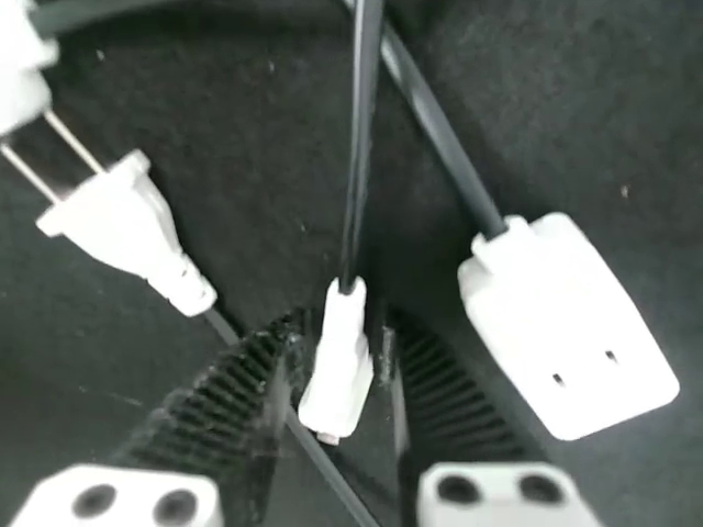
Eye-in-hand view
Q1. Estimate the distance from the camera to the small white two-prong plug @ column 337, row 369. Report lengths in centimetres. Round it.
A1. I'd estimate 12 centimeters.

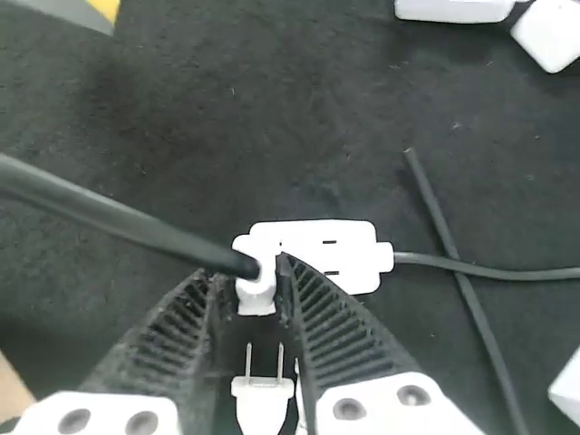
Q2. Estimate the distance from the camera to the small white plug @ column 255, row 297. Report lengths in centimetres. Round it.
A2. I'd estimate 12 centimeters.

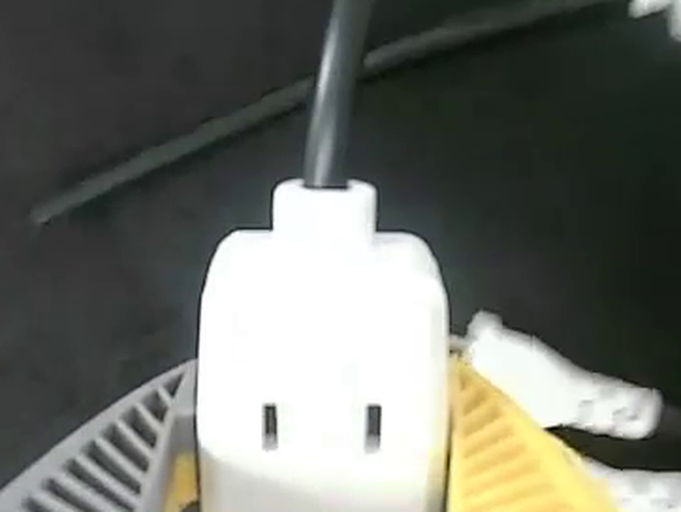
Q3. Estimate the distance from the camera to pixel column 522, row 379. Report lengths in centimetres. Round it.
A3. I'd estimate 18 centimeters.

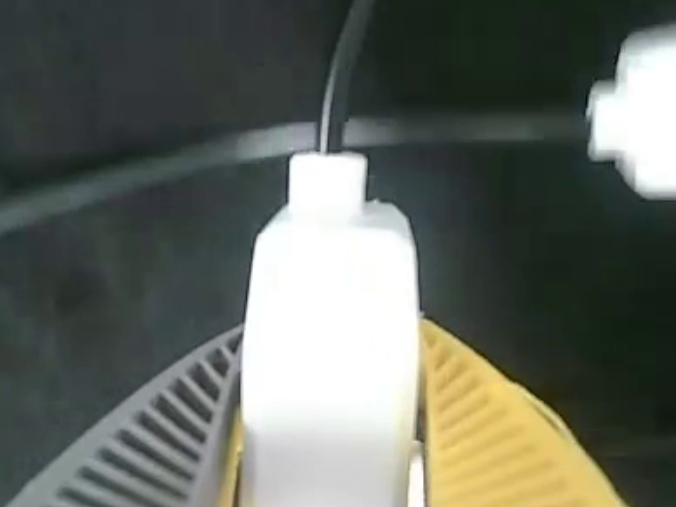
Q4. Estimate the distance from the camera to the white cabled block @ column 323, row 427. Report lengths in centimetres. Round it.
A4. I'd estimate 11 centimeters.

